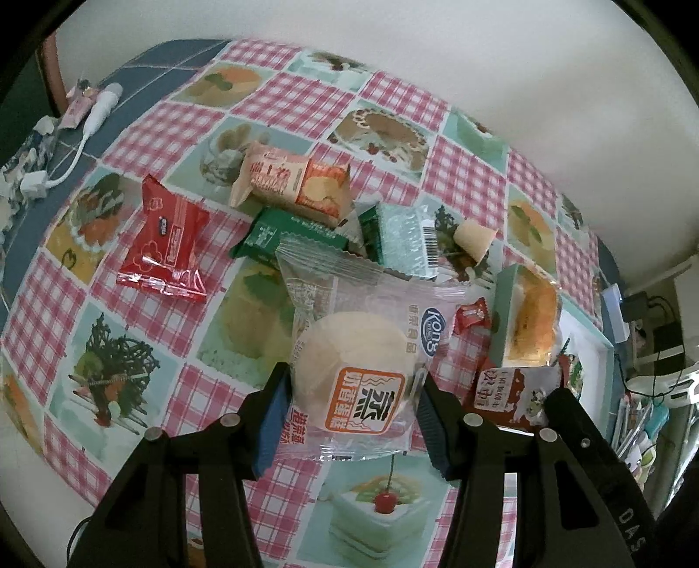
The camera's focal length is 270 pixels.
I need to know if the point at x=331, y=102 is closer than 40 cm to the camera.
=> Yes.
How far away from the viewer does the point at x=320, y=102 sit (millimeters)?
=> From where the picture was taken, the point at x=320, y=102 is about 277 mm away.
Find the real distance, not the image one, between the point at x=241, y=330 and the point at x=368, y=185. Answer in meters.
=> The straight-line distance between the point at x=241, y=330 and the point at x=368, y=185 is 0.182 m.
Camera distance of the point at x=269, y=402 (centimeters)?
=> The point at x=269, y=402 lies at roughly 8.5 cm from the camera.
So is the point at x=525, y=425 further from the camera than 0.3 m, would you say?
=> No.
